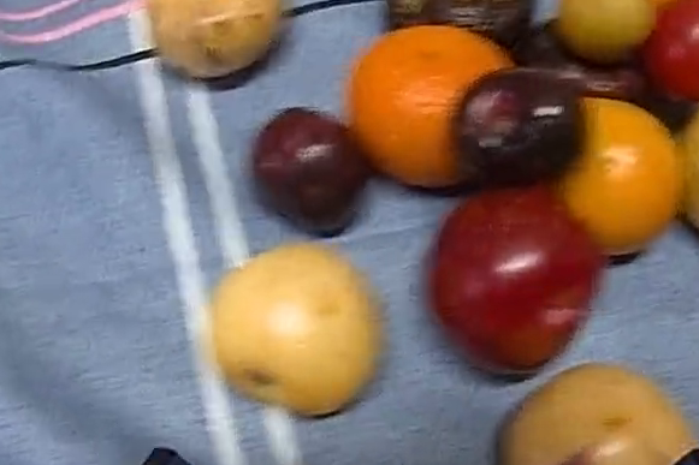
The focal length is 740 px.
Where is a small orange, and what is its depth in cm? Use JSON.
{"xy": [412, 81], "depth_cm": 17.9}
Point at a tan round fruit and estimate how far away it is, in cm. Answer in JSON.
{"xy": [291, 319], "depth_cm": 15.1}
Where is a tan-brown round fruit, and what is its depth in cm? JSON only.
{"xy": [592, 443], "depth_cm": 14.3}
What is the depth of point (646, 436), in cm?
14.4
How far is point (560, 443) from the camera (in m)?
0.145
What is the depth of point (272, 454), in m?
0.164
